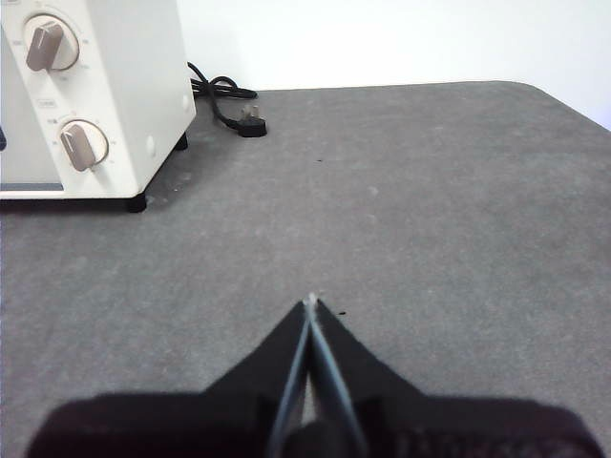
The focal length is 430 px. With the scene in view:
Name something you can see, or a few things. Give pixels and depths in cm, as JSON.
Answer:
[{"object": "black power plug", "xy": [249, 124], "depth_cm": 55.5}]

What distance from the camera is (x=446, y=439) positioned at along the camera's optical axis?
0.053m

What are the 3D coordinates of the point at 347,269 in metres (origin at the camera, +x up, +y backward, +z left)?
(-0.032, -0.330, -0.026)

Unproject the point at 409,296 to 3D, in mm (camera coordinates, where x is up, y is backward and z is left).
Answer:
(-49, -304, -68)

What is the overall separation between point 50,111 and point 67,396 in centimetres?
21.0

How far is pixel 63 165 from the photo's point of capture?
0.351 m

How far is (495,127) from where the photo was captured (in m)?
0.564

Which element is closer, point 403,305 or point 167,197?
point 403,305

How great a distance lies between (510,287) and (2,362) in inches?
13.19

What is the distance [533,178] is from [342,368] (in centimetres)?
42.6

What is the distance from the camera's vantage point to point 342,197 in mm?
423

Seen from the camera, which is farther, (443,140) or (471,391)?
(443,140)

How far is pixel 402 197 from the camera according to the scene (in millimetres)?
418

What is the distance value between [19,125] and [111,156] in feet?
0.232

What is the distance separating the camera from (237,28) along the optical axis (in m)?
0.671

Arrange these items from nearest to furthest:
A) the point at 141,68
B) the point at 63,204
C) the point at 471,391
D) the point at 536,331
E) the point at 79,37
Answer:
the point at 471,391
the point at 536,331
the point at 79,37
the point at 141,68
the point at 63,204

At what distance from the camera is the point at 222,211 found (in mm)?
404

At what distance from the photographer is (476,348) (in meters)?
0.264
